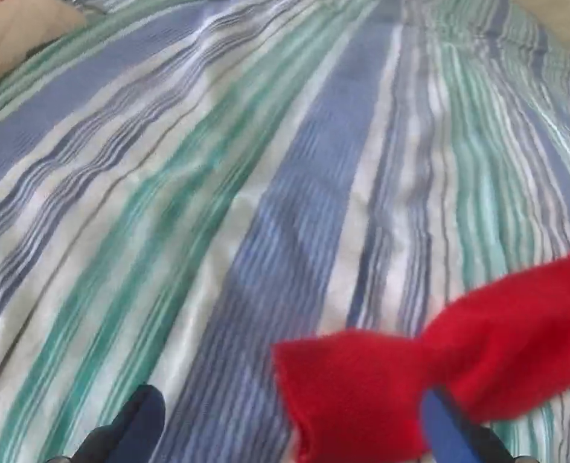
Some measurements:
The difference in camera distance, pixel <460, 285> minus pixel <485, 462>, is sixteen centimetres.
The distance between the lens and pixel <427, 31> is sixty-two centimetres.
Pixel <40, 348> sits thirteen centimetres from the camera.
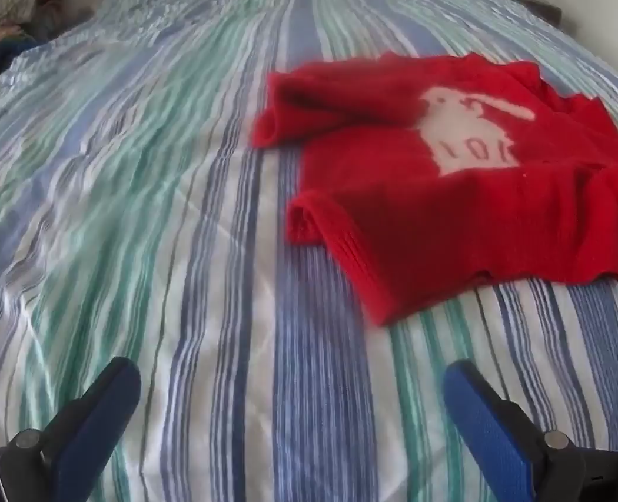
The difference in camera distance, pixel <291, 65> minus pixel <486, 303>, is twenty-five centimetres.
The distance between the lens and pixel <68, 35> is ninety-four centimetres.
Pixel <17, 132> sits forty-four centimetres from the camera.
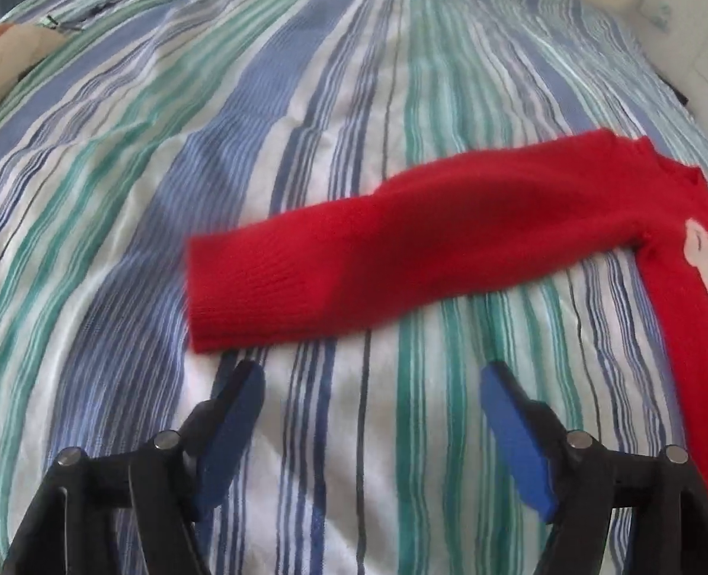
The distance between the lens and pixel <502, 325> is seventeen centimetres.
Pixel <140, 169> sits seventeen centimetres from the camera.
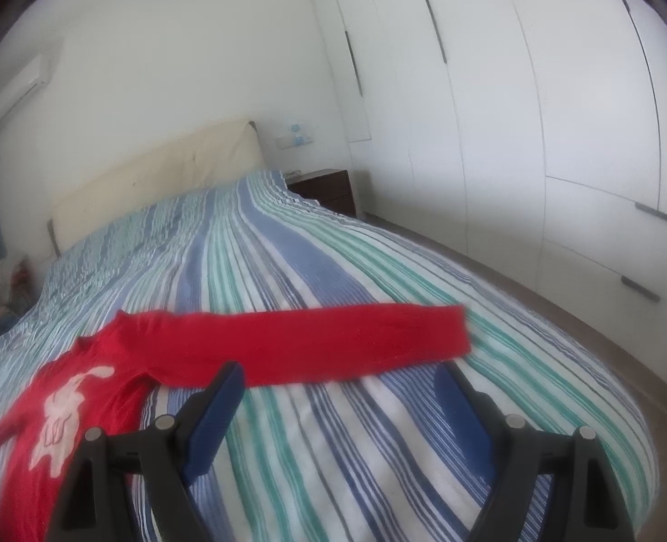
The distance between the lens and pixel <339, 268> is thirty-eight centimetres.
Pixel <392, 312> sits twenty-eight centimetres from the camera.
